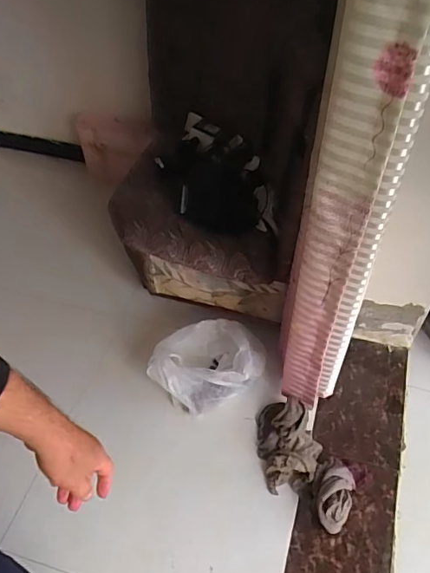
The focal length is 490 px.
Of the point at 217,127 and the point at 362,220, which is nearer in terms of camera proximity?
the point at 362,220

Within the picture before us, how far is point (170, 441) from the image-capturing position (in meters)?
1.499

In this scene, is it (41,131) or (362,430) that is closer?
(362,430)

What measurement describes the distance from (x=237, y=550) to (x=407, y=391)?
72.9cm

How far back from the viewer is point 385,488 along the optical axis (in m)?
1.375

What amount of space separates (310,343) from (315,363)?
0.081m

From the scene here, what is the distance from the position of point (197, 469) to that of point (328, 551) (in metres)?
0.426

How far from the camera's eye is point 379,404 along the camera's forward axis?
153.4cm

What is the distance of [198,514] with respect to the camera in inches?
53.77

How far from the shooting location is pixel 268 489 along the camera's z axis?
1.377m

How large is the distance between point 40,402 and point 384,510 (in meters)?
1.169

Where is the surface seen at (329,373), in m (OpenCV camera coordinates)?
(0.327, 0.247, 1.369)

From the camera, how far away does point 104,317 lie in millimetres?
1795

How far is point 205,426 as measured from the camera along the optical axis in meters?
1.508

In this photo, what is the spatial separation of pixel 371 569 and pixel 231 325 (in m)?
0.786

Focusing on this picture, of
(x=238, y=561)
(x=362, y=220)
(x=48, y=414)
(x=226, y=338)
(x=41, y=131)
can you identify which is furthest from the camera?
(x=41, y=131)

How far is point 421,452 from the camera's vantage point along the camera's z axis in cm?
148.5

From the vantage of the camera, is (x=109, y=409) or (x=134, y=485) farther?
(x=109, y=409)

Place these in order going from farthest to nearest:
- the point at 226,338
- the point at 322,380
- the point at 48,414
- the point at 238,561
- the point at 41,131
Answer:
the point at 41,131
the point at 226,338
the point at 322,380
the point at 238,561
the point at 48,414

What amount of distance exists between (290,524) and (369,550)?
214 mm

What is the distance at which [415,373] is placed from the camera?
5.292ft

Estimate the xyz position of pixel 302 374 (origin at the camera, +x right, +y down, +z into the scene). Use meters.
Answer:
(0.251, 0.253, 1.390)

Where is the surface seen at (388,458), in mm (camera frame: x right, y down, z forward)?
(518, 512, 1423)
